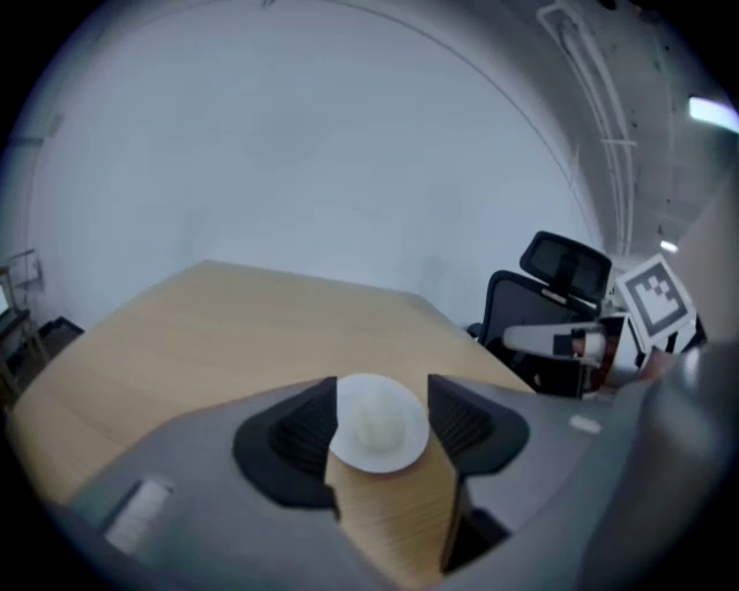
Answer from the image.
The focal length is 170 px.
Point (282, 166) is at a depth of 50.4cm.
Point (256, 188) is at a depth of 50.5cm.
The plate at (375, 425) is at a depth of 20.7cm.
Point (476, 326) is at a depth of 102.9cm.
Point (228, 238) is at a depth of 53.2cm.
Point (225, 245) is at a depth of 53.8cm.
